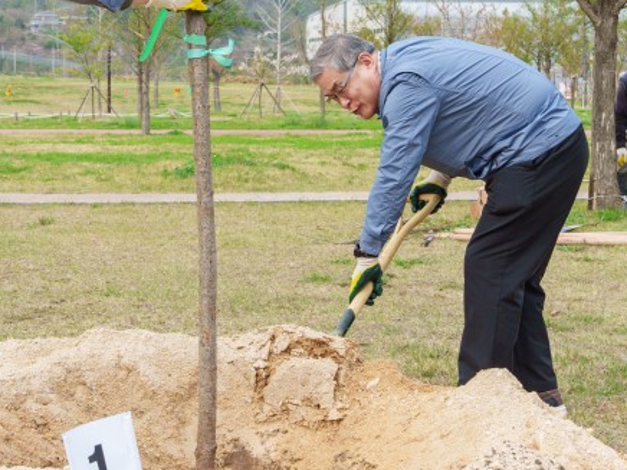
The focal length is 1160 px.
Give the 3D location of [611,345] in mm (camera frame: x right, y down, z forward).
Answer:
(1532, 566, 6353)

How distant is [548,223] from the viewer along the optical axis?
14.7ft

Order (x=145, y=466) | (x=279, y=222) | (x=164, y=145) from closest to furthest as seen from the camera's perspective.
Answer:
1. (x=145, y=466)
2. (x=279, y=222)
3. (x=164, y=145)

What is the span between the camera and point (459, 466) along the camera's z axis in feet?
11.7

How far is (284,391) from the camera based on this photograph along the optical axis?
4502 mm

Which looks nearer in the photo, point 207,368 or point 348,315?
point 207,368

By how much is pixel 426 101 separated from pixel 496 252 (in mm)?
647

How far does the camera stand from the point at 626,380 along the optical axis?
18.5 ft

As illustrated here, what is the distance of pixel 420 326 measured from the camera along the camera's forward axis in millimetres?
6629

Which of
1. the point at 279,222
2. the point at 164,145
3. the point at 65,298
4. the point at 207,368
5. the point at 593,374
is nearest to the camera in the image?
the point at 207,368

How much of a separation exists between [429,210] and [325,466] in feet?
3.73

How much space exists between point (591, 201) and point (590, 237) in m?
2.39

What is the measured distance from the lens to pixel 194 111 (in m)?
3.40

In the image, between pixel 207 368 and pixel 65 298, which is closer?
pixel 207 368

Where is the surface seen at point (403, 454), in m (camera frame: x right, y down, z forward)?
(0.29, 0.72, 3.97)

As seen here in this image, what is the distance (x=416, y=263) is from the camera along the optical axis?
895cm

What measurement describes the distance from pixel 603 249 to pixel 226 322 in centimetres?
438

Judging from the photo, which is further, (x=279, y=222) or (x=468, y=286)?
(x=279, y=222)

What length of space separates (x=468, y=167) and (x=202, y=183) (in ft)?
4.80

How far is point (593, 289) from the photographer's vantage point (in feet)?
26.3

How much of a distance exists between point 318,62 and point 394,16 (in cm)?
2583

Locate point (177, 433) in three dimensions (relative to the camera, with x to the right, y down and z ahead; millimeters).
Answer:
(-515, 750, 4410)

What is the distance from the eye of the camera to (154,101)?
43717 millimetres
